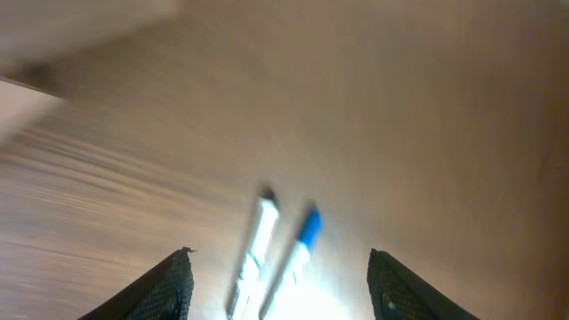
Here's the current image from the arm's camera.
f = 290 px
How far sideways must you move the gripper to be aligned with the black-capped marker at [253, 253]?
Left: 31mm.

How far do the fingertips need to slide left or right to match up with the blue-capped marker at [298, 249]?
Right: 17mm.

Would the hand remain short of the black-capped marker at [253, 253] following a 100mm forward move along its axis?
Yes.

